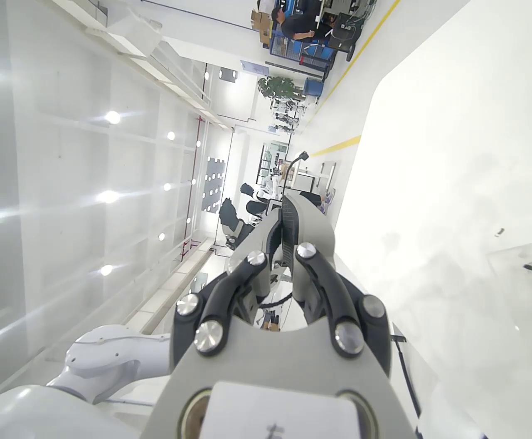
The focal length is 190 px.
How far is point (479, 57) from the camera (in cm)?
28.5
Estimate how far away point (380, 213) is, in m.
0.45
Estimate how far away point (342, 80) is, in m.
3.26
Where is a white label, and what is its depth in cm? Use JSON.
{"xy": [239, 410], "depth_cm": 4.4}
